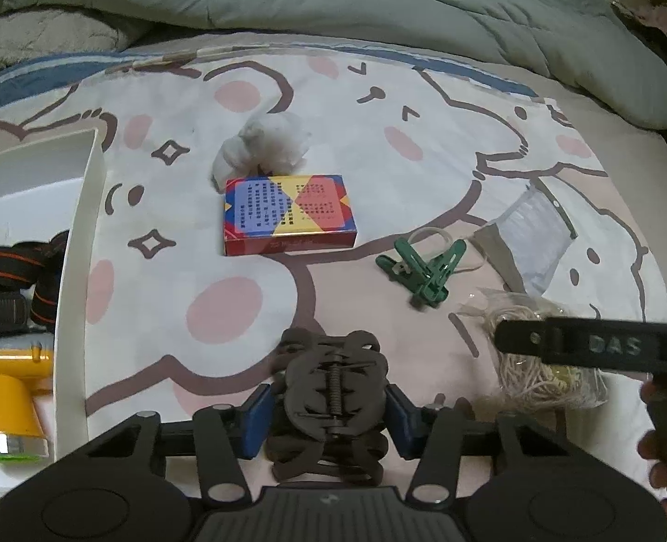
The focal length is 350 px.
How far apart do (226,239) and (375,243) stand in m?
0.106

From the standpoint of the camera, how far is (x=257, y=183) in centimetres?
25.1

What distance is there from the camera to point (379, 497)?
0.056 metres

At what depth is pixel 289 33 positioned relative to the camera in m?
0.478

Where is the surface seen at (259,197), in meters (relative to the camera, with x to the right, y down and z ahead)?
(-0.053, -0.053, 0.243)

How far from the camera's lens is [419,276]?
0.738ft

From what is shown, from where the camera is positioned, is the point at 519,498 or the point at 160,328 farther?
the point at 160,328

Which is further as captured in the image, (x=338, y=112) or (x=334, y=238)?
(x=338, y=112)

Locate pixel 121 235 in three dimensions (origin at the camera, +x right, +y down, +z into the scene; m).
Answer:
(-0.160, -0.031, 0.228)

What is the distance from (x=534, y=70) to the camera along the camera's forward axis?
60.5 cm

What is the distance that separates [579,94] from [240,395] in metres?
0.992

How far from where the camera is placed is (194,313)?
203 mm

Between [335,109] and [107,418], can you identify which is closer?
[107,418]

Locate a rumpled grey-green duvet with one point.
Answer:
(375, 15)

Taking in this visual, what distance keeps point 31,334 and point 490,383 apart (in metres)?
0.287

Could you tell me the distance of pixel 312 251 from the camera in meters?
0.242

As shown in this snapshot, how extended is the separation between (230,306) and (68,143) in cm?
21.7

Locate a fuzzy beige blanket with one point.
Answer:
[28, 37]

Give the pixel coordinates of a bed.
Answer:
[627,129]

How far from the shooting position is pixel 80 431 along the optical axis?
5.57 inches
